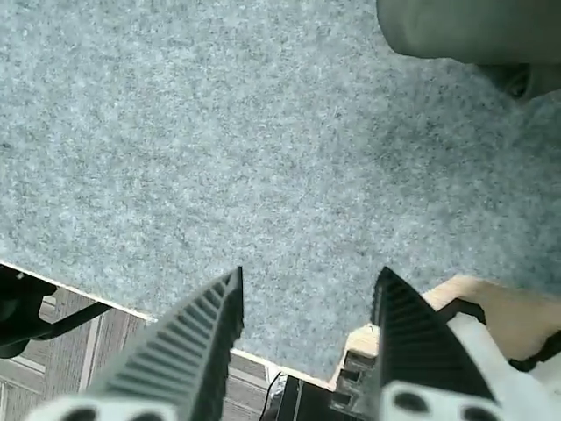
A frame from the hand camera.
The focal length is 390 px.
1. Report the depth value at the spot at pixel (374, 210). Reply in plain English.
Along the camera's viewing axis, the spot at pixel (374, 210) is 0.208 meters out.
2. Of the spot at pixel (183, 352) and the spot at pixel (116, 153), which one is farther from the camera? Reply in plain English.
For the spot at pixel (116, 153) versus the spot at pixel (183, 352), the deeper object is the spot at pixel (116, 153).
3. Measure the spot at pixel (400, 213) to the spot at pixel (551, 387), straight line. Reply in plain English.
As the crow flies, the spot at pixel (400, 213) to the spot at pixel (551, 387) is 0.116 meters.
